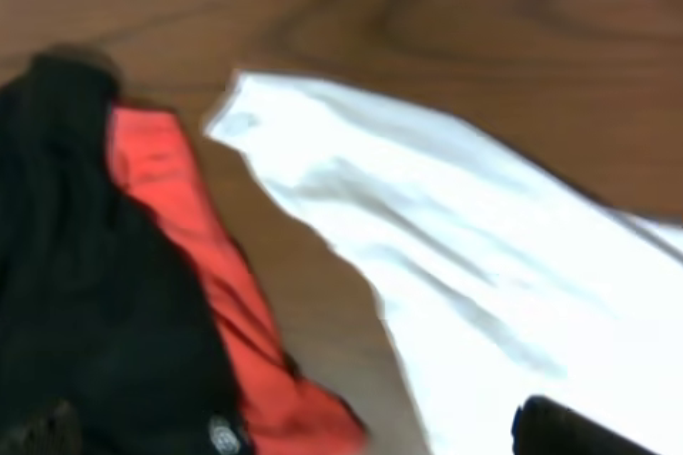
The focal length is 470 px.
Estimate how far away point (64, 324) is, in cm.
38.7
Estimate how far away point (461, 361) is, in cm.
34.1
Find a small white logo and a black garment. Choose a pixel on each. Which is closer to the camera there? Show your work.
Small white logo: pixel (226, 441), depth ≈ 35.5 cm
Black garment: pixel (29, 305), depth ≈ 39.4 cm
Depths: 35.5 < 39.4
Closer: small white logo
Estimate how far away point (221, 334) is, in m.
0.36
